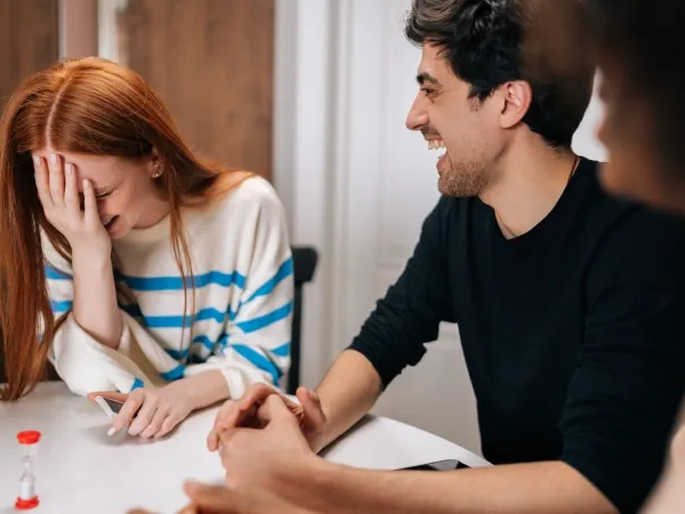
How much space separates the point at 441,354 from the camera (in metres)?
2.56

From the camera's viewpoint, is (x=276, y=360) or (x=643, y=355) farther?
(x=276, y=360)

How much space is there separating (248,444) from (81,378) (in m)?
0.46

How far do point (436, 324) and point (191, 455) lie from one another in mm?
506

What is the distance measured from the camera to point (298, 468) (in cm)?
102

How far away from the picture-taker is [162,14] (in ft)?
7.73

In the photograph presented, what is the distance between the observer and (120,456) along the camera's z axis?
46.8 inches

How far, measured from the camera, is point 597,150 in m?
2.26

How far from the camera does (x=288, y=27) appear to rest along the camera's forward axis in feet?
7.77

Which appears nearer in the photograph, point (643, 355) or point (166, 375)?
point (643, 355)

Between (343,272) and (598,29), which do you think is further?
(343,272)

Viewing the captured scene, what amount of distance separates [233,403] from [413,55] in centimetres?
151

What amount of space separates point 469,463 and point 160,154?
2.39 feet

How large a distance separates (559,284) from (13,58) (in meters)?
1.61

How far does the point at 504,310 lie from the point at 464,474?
1.20 ft

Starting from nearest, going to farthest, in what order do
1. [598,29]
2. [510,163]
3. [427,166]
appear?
[598,29], [510,163], [427,166]

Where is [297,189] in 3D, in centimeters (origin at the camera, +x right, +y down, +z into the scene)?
(-13, -20, 245)

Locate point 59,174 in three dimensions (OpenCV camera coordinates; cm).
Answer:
(-46, -14, 137)

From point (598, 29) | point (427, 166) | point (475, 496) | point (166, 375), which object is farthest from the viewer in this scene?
point (427, 166)

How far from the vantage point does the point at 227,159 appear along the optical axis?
95.8 inches

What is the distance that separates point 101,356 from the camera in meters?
1.40

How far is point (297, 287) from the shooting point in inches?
72.9

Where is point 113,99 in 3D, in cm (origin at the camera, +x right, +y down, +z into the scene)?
(-37, -25, 136)
